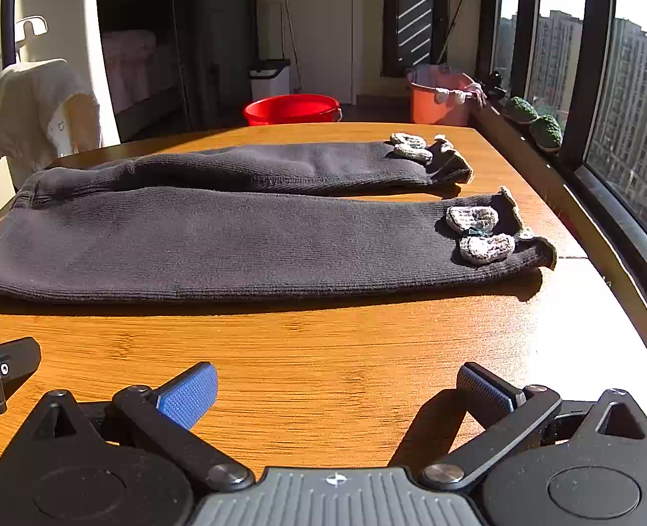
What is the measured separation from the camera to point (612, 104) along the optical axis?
0.858m

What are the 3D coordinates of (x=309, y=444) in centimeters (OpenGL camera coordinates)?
(-0.6, -7.1, -13.3)

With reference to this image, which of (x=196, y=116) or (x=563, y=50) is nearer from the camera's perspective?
(x=563, y=50)

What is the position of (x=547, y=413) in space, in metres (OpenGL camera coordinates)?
(0.054, -0.036, -0.071)

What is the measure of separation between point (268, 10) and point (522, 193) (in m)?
2.442

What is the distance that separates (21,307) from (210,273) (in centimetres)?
15.2

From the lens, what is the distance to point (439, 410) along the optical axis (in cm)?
14.2

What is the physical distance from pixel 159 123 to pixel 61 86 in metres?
1.943

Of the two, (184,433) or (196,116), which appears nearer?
(184,433)

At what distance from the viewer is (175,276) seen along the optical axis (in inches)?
8.00

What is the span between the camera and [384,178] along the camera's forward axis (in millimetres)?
286

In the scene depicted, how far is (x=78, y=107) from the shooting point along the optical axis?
458 mm

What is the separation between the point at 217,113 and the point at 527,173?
158.5cm

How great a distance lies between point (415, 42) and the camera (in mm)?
2136

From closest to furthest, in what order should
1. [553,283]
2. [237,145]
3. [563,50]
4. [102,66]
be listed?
[553,283]
[237,145]
[102,66]
[563,50]

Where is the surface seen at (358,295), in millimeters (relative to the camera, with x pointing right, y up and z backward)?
(19, -17, -194)

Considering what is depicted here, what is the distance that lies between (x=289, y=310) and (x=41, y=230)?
0.247 meters

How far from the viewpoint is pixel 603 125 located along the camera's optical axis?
929mm

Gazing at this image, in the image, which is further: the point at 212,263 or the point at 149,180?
the point at 149,180

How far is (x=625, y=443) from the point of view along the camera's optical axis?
0.160ft

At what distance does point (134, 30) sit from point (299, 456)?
2.314 m

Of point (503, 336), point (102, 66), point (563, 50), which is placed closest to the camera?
point (503, 336)

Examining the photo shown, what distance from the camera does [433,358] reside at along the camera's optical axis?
0.163m
